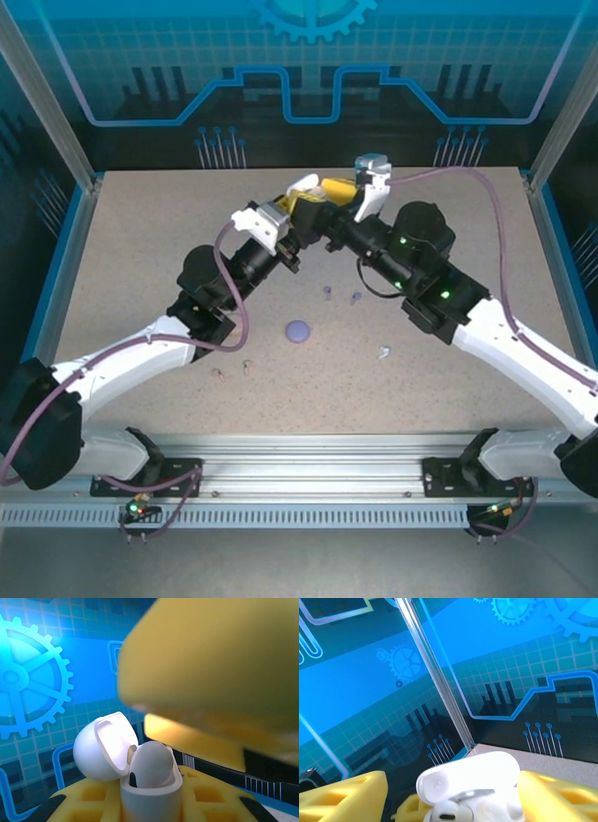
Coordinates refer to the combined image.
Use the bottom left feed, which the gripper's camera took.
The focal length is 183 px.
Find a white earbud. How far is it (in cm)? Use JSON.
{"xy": [150, 764], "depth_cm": 6.8}
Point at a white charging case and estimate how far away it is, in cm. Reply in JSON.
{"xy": [152, 796], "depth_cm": 5.4}
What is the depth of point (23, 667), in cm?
44.3
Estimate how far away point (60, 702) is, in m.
0.502
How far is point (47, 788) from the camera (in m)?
0.481
